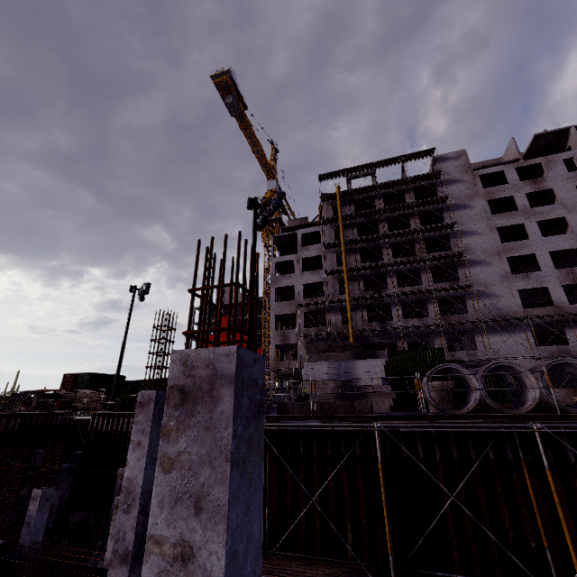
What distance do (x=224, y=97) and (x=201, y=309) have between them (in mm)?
55762

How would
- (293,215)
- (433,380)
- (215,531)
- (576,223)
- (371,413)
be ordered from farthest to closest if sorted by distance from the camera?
(293,215)
(576,223)
(433,380)
(371,413)
(215,531)

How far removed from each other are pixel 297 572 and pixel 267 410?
5.89 m

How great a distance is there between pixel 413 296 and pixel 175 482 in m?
35.8

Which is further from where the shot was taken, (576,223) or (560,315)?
(576,223)

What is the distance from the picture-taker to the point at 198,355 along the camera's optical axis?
7.66 feet

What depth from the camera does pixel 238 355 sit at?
89.0 inches

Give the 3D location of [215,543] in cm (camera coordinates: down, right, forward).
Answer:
(161, -46, 182)

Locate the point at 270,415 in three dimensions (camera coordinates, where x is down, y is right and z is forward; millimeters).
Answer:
(5221, -762, 11891)

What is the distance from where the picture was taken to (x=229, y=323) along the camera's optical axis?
116 inches

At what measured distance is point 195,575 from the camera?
1792mm

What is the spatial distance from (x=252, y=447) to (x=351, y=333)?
3121 centimetres

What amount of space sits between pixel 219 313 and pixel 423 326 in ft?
111

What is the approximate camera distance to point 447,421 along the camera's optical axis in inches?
333

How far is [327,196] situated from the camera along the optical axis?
41.7 metres

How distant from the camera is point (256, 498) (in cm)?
225

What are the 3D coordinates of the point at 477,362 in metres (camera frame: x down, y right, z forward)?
(7.71, 19.59, 29.92)

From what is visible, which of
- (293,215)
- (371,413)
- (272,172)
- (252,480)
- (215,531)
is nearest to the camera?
(215,531)

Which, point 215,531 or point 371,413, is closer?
point 215,531

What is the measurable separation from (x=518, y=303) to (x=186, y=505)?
38.5m

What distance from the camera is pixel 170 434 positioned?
217cm

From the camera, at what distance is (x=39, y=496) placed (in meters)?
13.6
